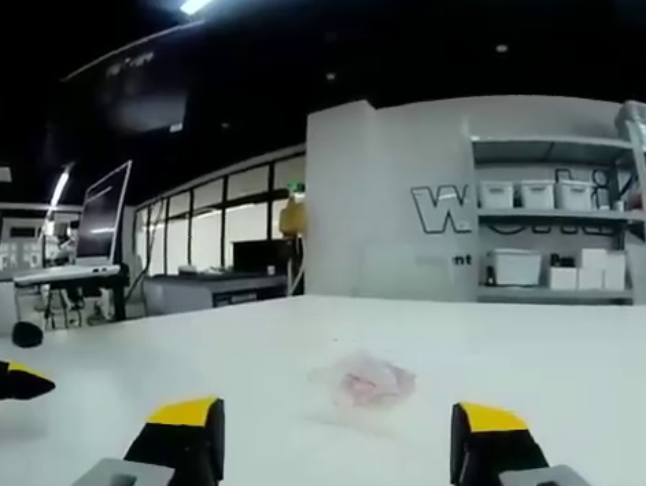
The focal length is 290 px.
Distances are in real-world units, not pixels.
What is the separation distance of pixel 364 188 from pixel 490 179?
1.24 metres

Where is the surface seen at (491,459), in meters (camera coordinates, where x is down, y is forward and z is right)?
(0.059, 0.054, 0.047)

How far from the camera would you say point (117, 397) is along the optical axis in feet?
0.72

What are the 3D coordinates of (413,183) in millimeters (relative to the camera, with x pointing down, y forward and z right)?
(-593, 2694, 872)

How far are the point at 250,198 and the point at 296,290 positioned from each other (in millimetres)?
2007

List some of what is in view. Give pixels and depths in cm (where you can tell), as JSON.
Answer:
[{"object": "bag", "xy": [361, 380]}, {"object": "monitor", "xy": [103, 221], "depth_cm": 56.2}]

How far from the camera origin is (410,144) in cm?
272.4

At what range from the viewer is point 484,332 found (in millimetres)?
484

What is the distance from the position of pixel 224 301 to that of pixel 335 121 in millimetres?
2159

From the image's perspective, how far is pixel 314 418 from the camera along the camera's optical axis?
0.23 m

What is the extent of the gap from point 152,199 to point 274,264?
13.217 ft

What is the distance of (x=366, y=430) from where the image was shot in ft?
0.66

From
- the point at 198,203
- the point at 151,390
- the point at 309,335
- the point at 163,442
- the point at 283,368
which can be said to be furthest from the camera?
the point at 198,203

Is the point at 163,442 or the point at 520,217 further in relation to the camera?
the point at 520,217

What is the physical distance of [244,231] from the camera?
171.98 inches

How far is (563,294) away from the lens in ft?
5.08

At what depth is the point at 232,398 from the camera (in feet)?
0.84

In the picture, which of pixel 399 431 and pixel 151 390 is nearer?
pixel 399 431
